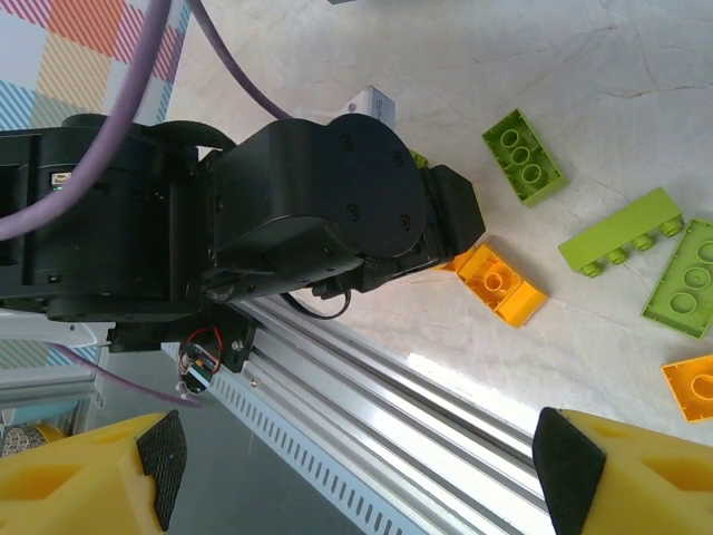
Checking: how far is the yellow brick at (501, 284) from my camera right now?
30.6 cm.
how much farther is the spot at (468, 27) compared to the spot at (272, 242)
19.7 cm.
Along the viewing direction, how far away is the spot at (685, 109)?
26.5 cm.
